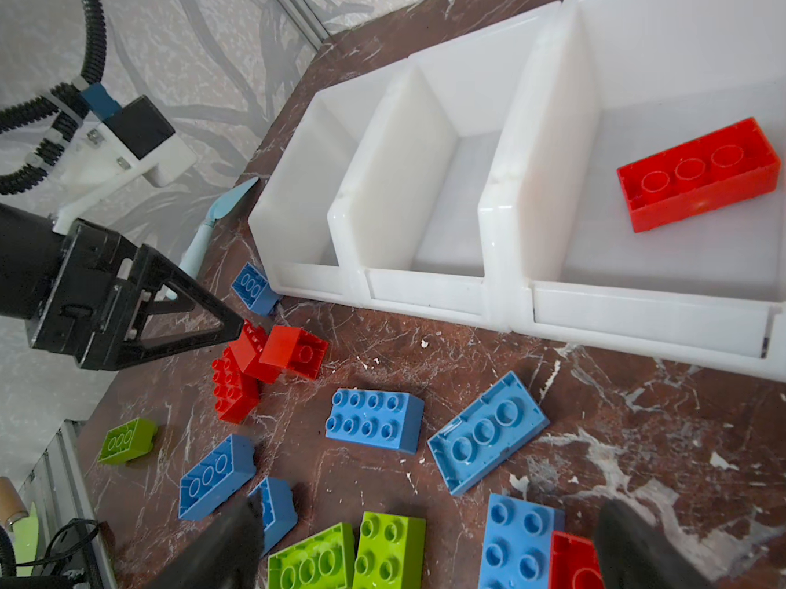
Can you tell me whether the red lego seen at (x=717, y=170) or the blue lego seen at (x=223, y=472) is farther from the gripper's fingertips?
Answer:
The blue lego.
To the gripper's fingertips, which is closer: the blue brick seen at (x=501, y=419) or the lime green brick seen at (x=308, y=569)?
Answer:
The blue brick.
